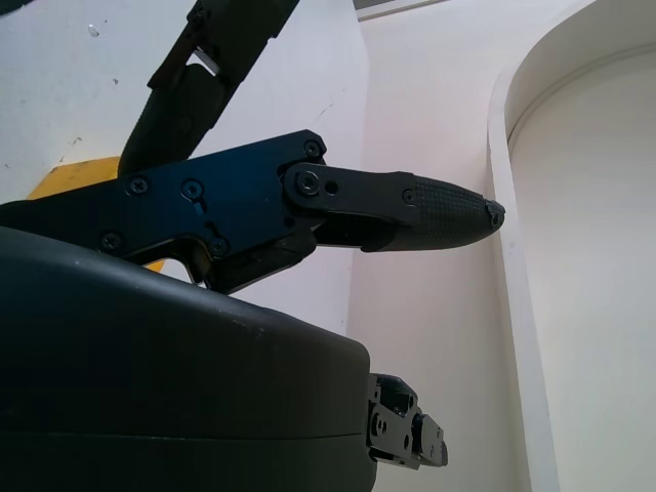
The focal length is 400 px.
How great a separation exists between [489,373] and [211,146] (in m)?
0.467

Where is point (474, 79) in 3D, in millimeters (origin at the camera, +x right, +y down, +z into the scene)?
(292, -357, 852)

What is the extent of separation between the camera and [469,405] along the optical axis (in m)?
0.547

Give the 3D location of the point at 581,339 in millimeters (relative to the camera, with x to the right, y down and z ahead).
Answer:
(335, 127, 547)

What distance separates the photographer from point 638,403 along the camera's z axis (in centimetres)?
49.8

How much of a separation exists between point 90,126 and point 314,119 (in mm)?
380

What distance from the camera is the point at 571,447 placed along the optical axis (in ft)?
1.637

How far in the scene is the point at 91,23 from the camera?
21.7 cm

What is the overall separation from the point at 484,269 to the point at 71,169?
1.855ft

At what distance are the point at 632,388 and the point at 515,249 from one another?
0.238m

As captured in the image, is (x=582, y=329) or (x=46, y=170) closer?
(x=46, y=170)

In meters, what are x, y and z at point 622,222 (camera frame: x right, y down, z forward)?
(0.429, -0.036, 0.599)

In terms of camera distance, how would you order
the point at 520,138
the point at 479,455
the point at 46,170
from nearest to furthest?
the point at 46,170, the point at 479,455, the point at 520,138

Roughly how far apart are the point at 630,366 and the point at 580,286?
11.9 cm

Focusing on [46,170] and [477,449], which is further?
[477,449]

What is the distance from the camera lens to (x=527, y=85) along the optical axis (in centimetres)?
71.1

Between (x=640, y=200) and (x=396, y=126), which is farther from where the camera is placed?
(x=396, y=126)

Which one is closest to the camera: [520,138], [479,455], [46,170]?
[46,170]

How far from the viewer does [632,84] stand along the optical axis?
0.699m

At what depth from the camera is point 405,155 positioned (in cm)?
80.8

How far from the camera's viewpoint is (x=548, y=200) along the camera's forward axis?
65.0cm

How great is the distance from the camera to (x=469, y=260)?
636 mm

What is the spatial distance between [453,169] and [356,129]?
204mm
